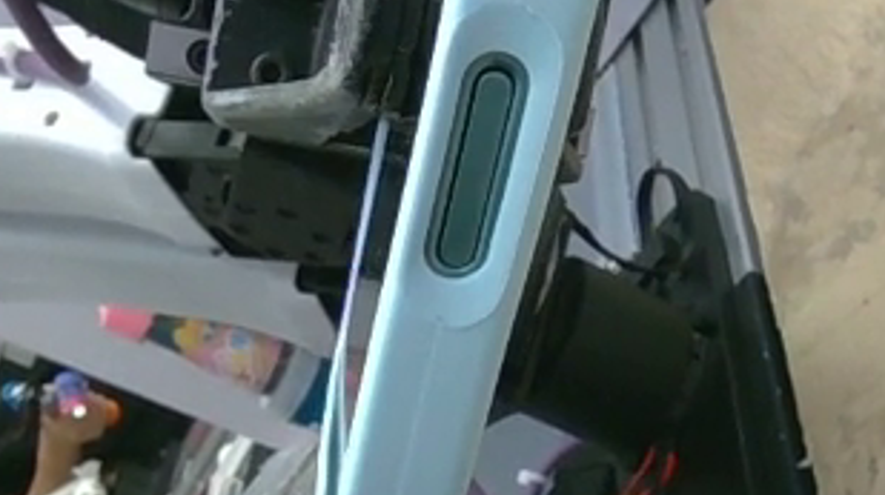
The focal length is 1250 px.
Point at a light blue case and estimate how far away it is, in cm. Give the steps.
Position in the image: (494, 141)
Endpoints: (412, 149), (553, 185)
Size in the image = √((553 - 412)² + (185 - 149)²) = 146 px
Physical size ≈ 1.2 cm
Depth = focal length × physical size / size in the image = 1250 × 1.2 / 146 = 10.3 cm
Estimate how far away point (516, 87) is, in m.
0.098
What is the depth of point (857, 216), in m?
0.430
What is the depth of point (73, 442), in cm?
178.8
